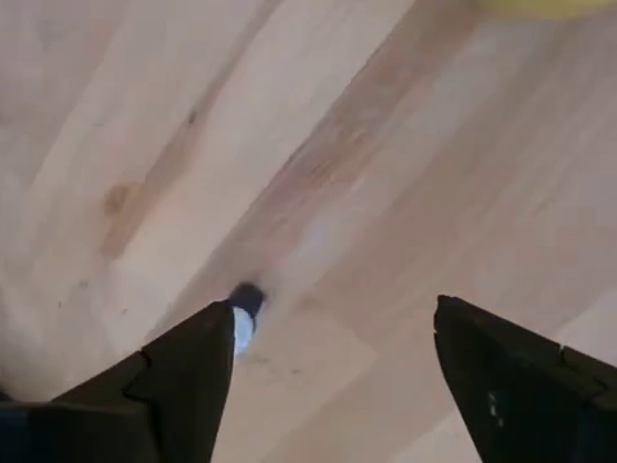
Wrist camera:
[request] From this vantage point, how far off is the spot at pixel column 188, row 363? A rough figure will do.
[reply] 7 cm
[request] Please report the distance between the lens and the spot at pixel column 158, row 149. A rough figure will do.
[reply] 19 cm
[request] What is the true 3D distance from the spot at pixel column 207, row 176 to the spot at pixel column 14, row 203? A rough figure will do.
[reply] 11 cm
[request] Depth-wise, the spot at pixel column 207, row 176 or the spot at pixel column 512, row 391: which comes first?
[reply] the spot at pixel column 512, row 391
